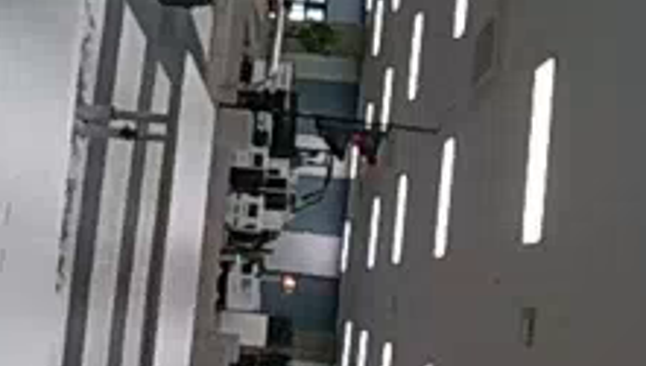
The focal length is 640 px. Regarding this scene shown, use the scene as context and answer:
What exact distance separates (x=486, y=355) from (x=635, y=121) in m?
2.380

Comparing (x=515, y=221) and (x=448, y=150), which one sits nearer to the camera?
(x=515, y=221)

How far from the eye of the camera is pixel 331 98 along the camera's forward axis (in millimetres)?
11896

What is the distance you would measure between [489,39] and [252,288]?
5.254 metres

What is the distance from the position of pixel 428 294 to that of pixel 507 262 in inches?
94.68

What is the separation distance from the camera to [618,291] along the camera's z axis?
345.3 cm

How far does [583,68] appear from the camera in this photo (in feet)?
14.178

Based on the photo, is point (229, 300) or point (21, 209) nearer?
point (21, 209)

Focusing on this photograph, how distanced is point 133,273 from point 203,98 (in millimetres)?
2796

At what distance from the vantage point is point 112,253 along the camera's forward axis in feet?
11.638

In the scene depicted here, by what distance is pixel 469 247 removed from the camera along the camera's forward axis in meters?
6.129

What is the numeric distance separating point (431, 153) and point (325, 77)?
420.2 cm

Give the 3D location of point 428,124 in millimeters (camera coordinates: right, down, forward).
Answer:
(1298, -724, 8479)

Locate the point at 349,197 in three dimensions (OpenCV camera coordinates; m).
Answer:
(0.467, 0.308, 12.653)

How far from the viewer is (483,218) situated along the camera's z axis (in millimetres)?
5873

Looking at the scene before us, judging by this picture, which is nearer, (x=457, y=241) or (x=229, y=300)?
(x=457, y=241)

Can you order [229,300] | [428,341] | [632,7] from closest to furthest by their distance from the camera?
1. [632,7]
2. [428,341]
3. [229,300]

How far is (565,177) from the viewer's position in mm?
4340

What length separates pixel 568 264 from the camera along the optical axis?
407.4 centimetres

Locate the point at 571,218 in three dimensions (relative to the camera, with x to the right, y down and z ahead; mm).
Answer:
(1506, 230, 4150)

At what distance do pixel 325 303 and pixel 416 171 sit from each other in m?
4.867

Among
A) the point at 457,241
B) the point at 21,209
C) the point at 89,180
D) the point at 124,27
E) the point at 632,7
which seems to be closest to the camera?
the point at 21,209

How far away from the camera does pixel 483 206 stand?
5.922 m
